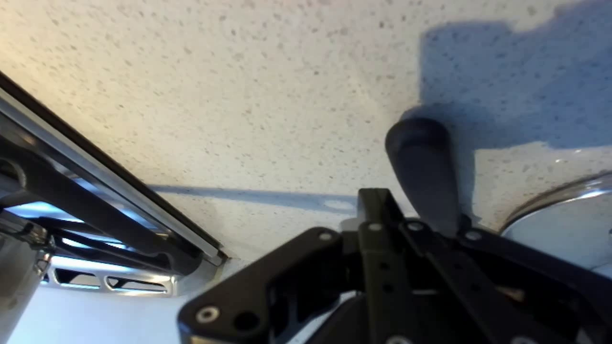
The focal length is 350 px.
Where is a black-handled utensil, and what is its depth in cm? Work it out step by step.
Pixel: (426, 162)
Endpoints: (399, 182), (455, 172)
Apparent span = sqrt((455 - 399)**2 + (182 - 172)**2) = 57 px
True span ~ 2.8 cm
Distance = focal length * true span / apparent span = 350 * 2.8 / 57 = 17.2 cm
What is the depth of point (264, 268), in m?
0.10
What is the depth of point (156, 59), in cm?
16.3
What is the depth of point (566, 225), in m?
0.19
